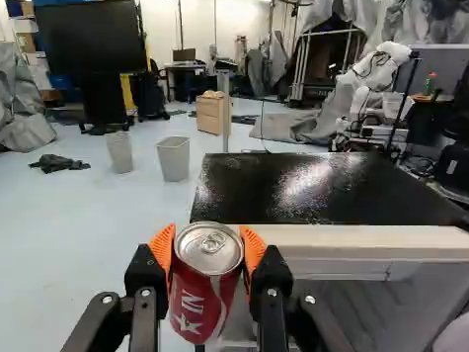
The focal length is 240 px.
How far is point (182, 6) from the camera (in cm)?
610.1
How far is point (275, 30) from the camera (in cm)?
751.5
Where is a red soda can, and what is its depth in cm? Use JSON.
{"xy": [208, 249], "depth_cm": 17.9}
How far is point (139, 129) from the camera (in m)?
4.376
